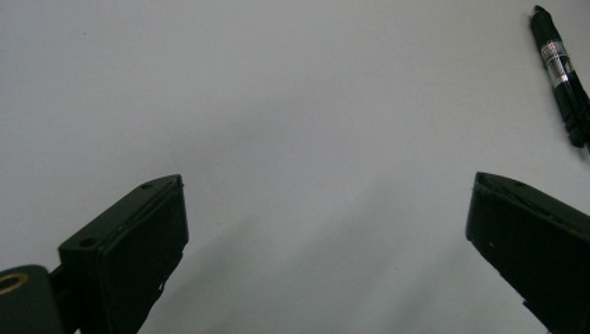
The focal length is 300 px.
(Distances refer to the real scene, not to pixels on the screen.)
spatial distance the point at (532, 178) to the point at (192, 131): 0.169 m
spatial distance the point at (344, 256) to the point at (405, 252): 0.026 m
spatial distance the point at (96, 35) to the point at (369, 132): 0.181 m
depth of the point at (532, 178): 0.147 m
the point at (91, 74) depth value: 0.171 m
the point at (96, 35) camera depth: 0.191 m
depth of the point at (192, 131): 0.152 m
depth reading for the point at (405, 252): 0.123 m
